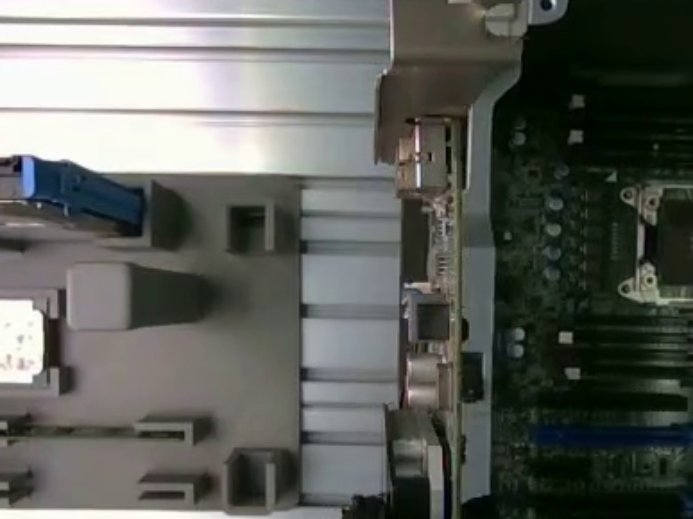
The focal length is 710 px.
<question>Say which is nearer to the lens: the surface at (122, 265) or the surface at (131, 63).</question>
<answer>surface at (122, 265)</answer>
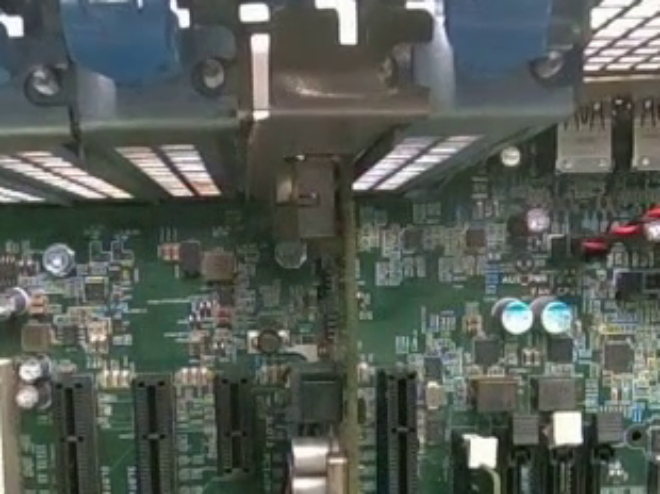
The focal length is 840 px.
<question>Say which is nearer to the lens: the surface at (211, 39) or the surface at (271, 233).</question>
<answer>surface at (211, 39)</answer>
